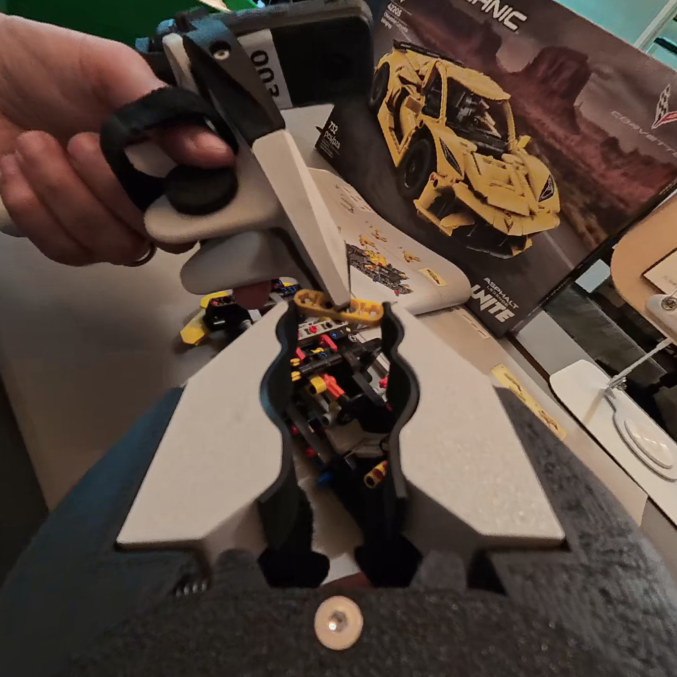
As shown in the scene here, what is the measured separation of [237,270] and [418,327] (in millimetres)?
86

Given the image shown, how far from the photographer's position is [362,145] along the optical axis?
21.05 inches

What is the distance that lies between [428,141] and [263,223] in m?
0.40

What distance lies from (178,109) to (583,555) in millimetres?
163

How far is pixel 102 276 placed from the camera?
245mm

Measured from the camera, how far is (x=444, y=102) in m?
0.45

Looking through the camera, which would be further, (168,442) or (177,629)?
(168,442)

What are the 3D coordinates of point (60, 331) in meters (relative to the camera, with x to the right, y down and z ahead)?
(-0.142, -0.004, 0.209)

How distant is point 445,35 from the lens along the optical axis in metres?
0.44

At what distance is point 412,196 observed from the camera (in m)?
0.50

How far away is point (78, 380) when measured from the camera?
0.20 m

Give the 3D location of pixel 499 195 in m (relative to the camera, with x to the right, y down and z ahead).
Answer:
(0.174, -0.153, 0.427)

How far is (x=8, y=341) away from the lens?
19.2 centimetres

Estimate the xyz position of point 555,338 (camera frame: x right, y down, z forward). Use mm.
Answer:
(301, -1, 545)

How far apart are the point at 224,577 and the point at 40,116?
19.8 cm

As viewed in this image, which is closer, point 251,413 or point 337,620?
point 337,620

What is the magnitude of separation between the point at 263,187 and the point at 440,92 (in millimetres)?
409

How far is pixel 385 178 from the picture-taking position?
0.52m

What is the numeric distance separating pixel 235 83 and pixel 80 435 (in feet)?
0.52

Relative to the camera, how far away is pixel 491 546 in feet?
0.20

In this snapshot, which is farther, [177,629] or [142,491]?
[142,491]
